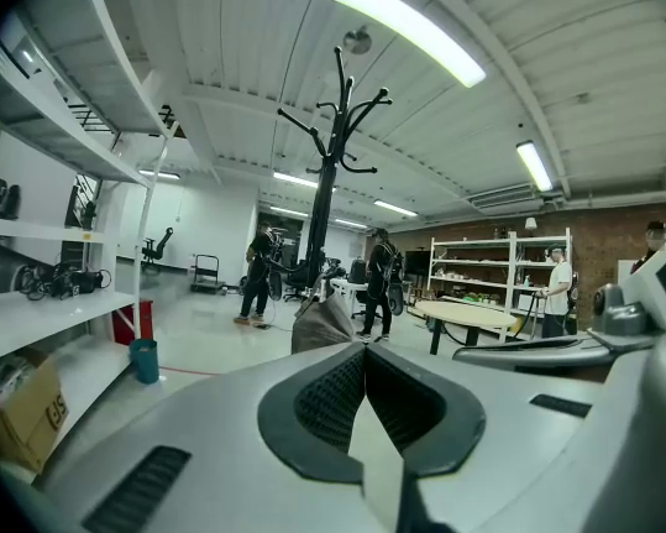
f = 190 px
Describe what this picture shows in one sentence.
A wide-angle view of a workshop-like room with a few people standing around, white shelves, a round-edged table and a dark coat rack, seen past a black gripper in the foreground.
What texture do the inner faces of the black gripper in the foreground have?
They have a textured surface with a repeating grid-like pattern.
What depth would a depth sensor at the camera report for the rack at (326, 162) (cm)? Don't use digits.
Forty-eight centimetres
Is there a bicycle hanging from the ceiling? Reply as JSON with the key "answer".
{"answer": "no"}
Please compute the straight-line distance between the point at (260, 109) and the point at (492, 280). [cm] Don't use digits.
Four hundred seventy-two centimetres
